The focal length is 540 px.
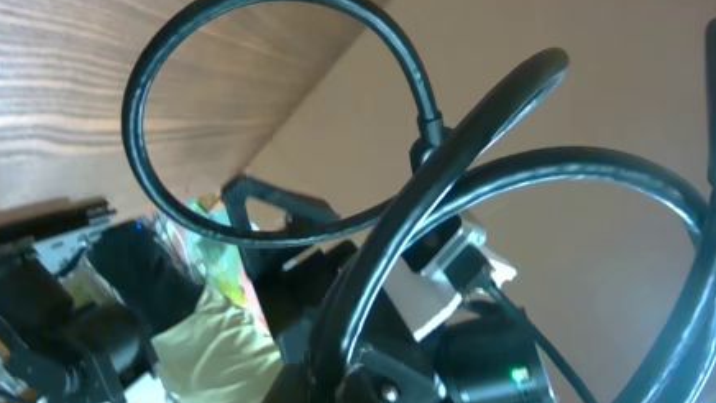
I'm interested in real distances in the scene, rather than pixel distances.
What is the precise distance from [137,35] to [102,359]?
24.4 cm

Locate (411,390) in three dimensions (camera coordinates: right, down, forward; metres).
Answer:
(0.023, 0.084, 0.238)

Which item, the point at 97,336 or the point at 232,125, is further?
the point at 232,125

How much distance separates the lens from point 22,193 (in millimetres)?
415

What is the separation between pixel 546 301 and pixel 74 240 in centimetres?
68.0

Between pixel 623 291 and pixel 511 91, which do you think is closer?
pixel 511 91

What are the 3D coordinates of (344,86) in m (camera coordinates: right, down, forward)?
(-0.024, -0.186, 0.864)

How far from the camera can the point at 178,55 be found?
0.444 meters

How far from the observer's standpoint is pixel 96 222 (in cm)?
52.4

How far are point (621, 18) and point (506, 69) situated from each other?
0.543 feet

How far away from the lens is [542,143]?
83.4cm

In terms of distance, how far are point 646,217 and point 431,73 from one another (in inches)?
15.02

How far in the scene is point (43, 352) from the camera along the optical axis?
0.383m

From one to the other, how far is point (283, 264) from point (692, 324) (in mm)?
246

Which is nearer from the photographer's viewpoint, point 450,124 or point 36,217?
point 36,217

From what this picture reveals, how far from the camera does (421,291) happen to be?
0.949 feet

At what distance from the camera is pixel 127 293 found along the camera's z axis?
0.501m

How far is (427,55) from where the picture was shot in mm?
828

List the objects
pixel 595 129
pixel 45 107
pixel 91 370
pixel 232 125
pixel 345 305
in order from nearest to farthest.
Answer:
pixel 345 305 < pixel 45 107 < pixel 91 370 < pixel 232 125 < pixel 595 129

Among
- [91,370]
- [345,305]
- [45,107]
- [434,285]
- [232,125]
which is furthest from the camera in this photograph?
[232,125]

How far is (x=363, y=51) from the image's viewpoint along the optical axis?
849mm

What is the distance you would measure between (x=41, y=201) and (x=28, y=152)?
0.286 feet

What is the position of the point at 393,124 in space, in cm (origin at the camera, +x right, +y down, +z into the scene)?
(5.4, -12.3, 85.5)
